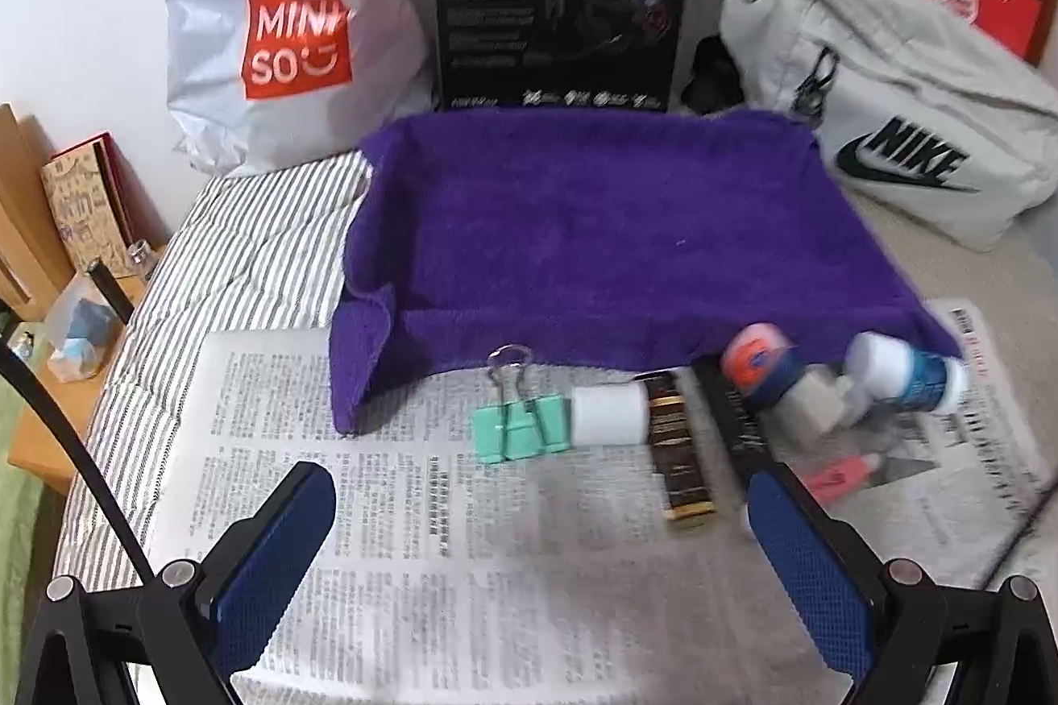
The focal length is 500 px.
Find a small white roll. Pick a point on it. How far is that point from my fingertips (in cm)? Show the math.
Where the fingertips would meet: at (542, 456), depth ≈ 13.1 cm
Small white roll: at (610, 414), depth ≈ 21.1 cm
Forward = object depth - fingertip depth = 21.1 - 13.1 = 8.0 cm
Right of the fingertips ≈ 2.9 cm
Down from the fingertips ≈ 0.3 cm
Distance = √(forward² + right² + down²) = √(8.0² + 2.9² + 0.3²) = 8.5 cm
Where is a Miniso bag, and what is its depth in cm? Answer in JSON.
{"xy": [284, 6], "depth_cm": 25.5}
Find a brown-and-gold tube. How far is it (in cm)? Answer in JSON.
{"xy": [682, 458], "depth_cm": 21.3}
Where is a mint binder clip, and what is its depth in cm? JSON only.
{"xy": [520, 425], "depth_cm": 21.7}
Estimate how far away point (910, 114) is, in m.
0.292
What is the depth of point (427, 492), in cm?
20.8
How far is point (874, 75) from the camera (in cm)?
29.7
